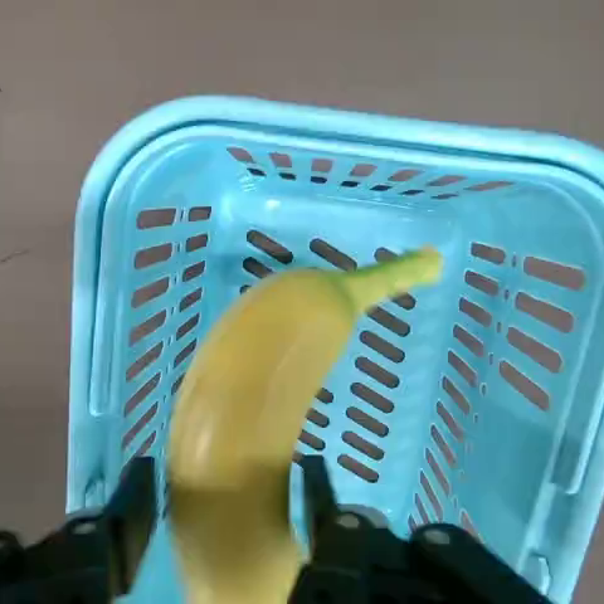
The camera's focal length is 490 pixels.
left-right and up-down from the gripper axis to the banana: Right by 1.1 cm / up by 4.0 cm
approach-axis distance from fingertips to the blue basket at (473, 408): 10.3 cm
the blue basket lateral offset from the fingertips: Right by 12.3 cm
